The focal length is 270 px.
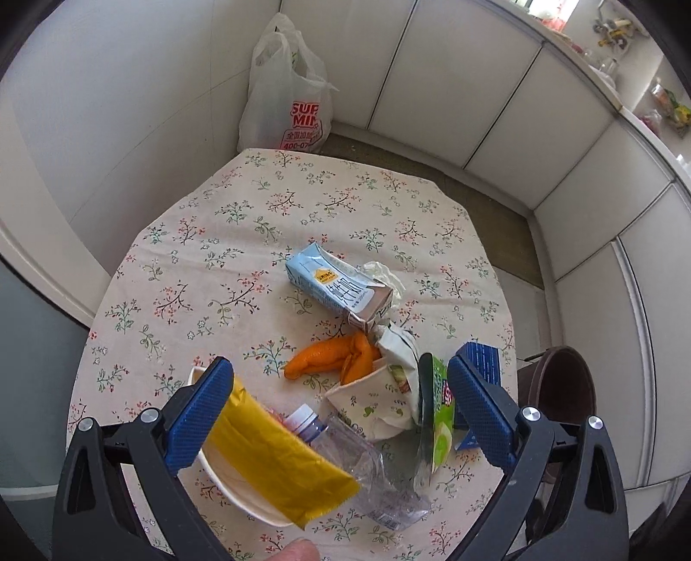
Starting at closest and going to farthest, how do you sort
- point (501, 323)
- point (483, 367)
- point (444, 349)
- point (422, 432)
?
point (422, 432) → point (483, 367) → point (444, 349) → point (501, 323)

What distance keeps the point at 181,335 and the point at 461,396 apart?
28.5 centimetres

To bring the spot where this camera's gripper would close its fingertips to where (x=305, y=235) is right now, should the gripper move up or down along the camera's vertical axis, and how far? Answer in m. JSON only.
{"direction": "up", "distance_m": 0.104}

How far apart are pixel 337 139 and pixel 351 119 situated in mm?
105

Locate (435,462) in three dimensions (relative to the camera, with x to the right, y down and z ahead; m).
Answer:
(0.091, 0.170, 0.201)

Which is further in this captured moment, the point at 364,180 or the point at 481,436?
the point at 364,180

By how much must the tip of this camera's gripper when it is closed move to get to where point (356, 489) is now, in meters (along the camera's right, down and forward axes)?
(0.010, 0.096, 0.003)

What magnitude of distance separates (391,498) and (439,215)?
0.443 m

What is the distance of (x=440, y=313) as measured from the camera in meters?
0.352

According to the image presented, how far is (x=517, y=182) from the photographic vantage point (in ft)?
2.797

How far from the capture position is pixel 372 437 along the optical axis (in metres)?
0.243

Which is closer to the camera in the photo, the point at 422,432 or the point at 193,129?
the point at 422,432

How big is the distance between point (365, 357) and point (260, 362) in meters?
0.113

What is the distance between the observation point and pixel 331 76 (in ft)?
2.246

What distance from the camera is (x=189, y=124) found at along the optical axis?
46.2cm

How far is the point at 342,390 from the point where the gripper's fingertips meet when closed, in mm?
129

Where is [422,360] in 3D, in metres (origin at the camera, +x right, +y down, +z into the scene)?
(0.077, 0.071, 0.233)

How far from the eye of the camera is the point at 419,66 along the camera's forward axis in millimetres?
593

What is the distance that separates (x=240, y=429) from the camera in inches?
5.99

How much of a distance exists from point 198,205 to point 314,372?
0.303m

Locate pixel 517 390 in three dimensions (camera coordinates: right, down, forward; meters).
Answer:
(0.274, 0.163, 0.322)

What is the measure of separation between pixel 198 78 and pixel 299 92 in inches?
11.68

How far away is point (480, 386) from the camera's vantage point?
8.2 centimetres

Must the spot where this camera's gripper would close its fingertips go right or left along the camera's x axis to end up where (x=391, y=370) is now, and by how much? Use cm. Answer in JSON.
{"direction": "right", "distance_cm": 4.6}

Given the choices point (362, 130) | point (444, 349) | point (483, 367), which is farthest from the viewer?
point (362, 130)

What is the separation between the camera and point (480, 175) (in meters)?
0.896

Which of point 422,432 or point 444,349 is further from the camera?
point 444,349
